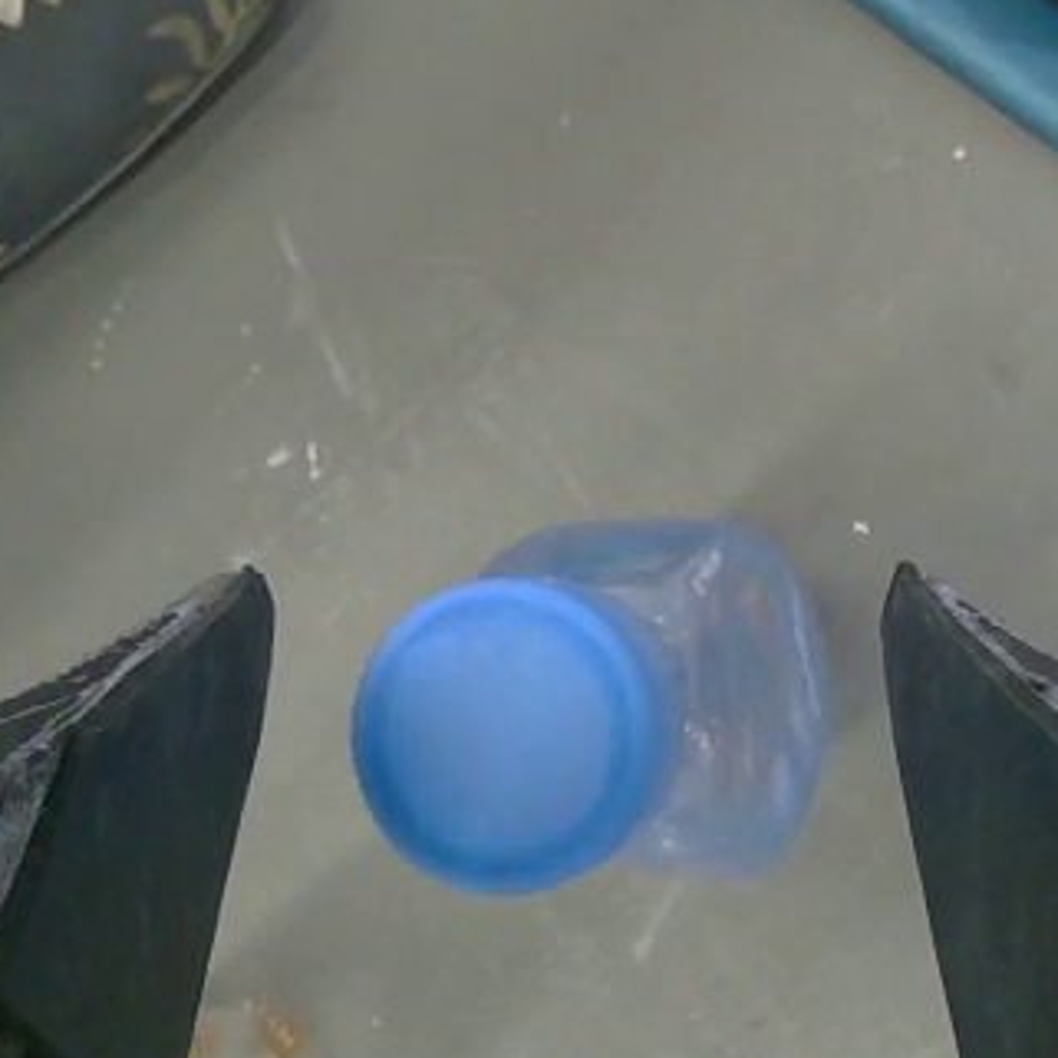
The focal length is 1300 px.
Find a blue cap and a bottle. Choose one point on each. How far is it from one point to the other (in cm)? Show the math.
Blue cap: pixel (512, 713), depth ≈ 13.0 cm
Bottle: pixel (614, 697), depth ≈ 12.8 cm
Offset across the image ≈ 1.0 cm
Depth offset = 13.0 - 12.8 = 0.2 cm
Straight-line distance = √(offset across the image² + depth offset²) = √(1.0² + 0.2²) = 1.0 cm
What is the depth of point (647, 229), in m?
0.367
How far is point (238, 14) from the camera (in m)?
0.375
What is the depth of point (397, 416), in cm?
37.1
